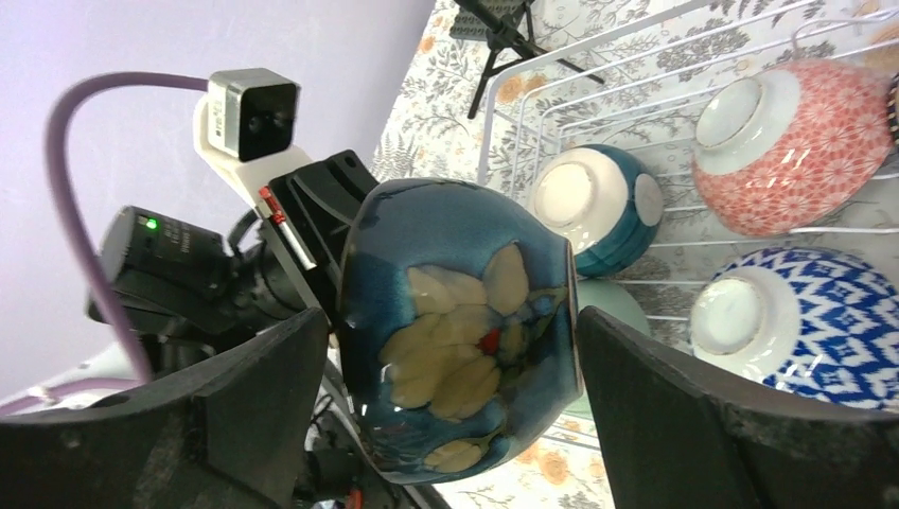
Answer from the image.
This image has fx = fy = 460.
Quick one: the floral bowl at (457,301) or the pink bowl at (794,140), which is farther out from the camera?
pink bowl

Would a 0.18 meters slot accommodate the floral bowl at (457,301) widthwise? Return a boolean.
true

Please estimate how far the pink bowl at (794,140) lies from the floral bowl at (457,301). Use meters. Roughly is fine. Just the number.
0.23

